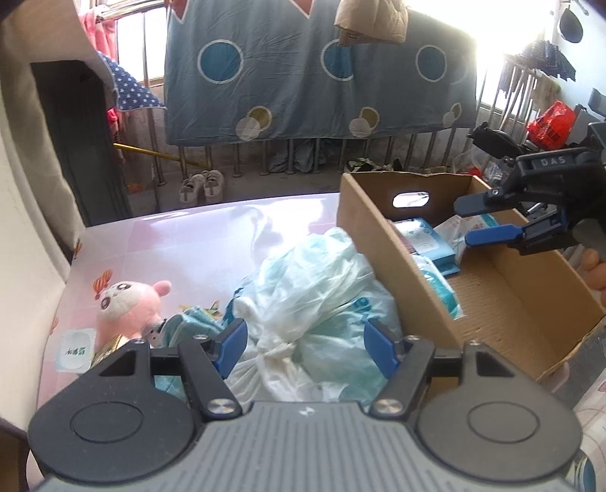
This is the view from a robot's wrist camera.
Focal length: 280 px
How far into the scene is the surface at (156, 315), counting from the camera, in centimeters?
=> 32 cm
Which is the far one, the surface at (145, 167) or the surface at (67, 261)?
=> The surface at (145, 167)
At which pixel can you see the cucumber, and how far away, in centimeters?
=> Not in view
At which pixel can you see the cardboard box, and how far away, in centimeters?
=> (383, 242), 32 cm
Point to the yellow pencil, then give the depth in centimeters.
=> Yellow pencil not visible
